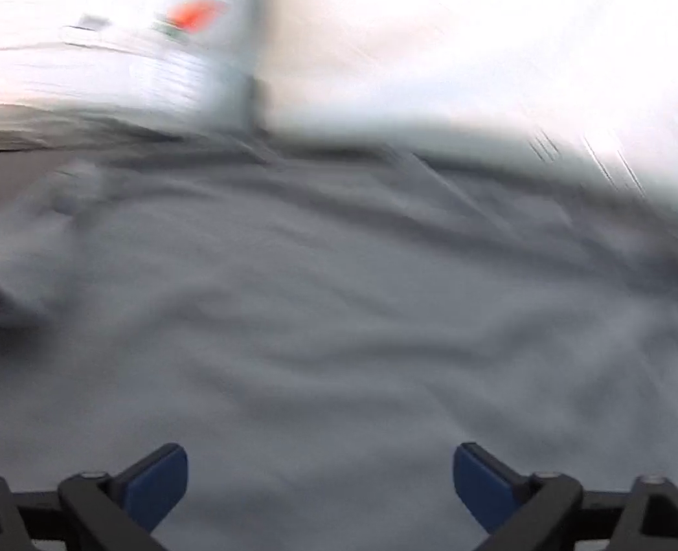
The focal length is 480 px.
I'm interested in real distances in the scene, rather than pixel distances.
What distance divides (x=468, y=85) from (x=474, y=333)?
1.236ft

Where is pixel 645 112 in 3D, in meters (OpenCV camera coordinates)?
(0.415, -0.234, 0.540)

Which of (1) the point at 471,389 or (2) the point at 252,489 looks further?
(1) the point at 471,389

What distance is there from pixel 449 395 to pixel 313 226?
7.63 inches

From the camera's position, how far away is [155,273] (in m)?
0.303

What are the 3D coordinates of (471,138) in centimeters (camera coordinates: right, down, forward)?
(16.7, -17.5, 58.4)

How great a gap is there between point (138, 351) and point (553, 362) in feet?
0.774

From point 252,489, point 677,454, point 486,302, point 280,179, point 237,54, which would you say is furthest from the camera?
point 237,54

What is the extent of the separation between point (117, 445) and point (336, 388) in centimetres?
10.8

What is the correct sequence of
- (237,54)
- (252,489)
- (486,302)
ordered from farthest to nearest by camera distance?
(237,54) > (486,302) > (252,489)

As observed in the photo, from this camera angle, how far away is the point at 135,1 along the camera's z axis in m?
0.463

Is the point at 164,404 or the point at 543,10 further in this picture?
the point at 543,10

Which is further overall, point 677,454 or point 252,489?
point 677,454

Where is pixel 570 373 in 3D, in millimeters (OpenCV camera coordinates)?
(136, 54, 258)

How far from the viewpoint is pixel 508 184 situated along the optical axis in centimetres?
57.6

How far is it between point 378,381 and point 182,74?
45.6 centimetres

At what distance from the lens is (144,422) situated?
0.199 m

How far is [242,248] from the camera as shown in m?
0.343

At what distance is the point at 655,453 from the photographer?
0.208m

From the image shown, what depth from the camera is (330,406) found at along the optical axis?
0.224m

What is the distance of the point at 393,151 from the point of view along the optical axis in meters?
0.574

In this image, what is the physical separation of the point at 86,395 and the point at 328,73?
0.445m

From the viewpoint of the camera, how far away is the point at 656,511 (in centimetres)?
7.1
